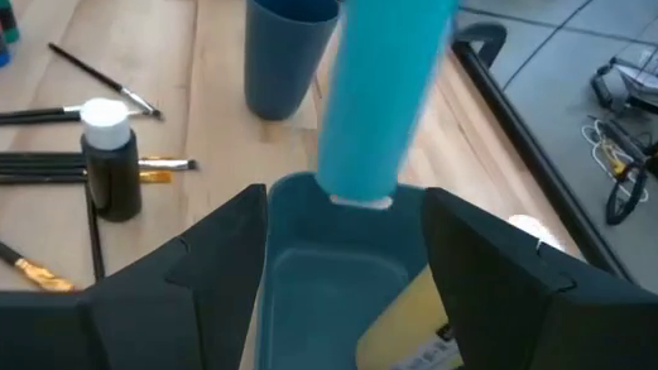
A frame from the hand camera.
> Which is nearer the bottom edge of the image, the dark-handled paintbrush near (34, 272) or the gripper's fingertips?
the dark-handled paintbrush near (34, 272)
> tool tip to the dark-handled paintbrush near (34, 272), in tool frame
left by 195 mm, down by 107 mm, forward by 128 mm
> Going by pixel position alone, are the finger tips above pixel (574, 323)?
yes
